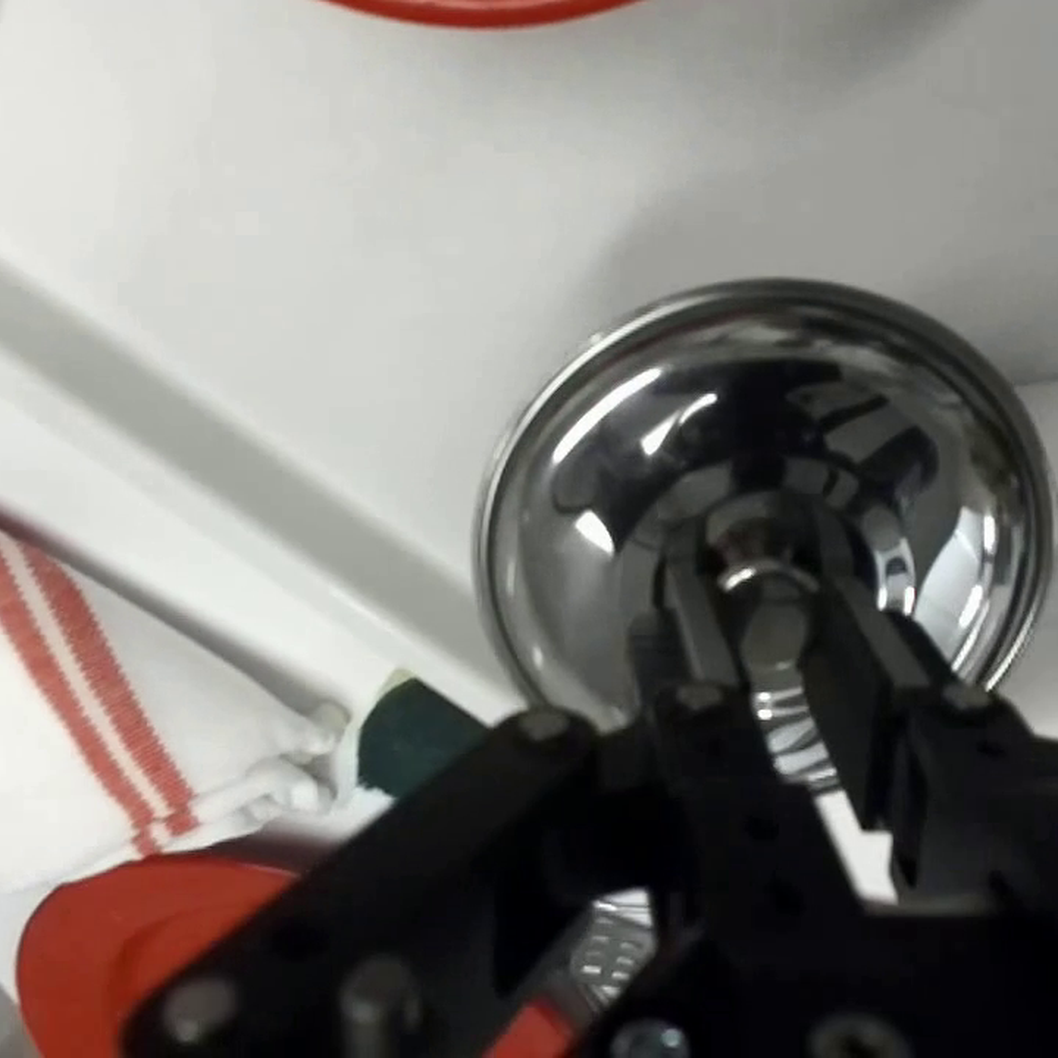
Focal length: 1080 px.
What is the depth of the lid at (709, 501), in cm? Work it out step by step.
True size ≈ 9.4 cm
Endpoints: (504, 444), (1041, 594)
Size in pixels = √((1041 - 504)² + (594 - 444)²) = 558 px
Distance from the camera = focal length · true size / size in pixels = 1080 · 9.4 / 558 = 18.2 cm
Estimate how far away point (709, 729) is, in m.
0.123
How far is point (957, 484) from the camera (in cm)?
17.7
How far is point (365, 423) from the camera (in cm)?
27.6
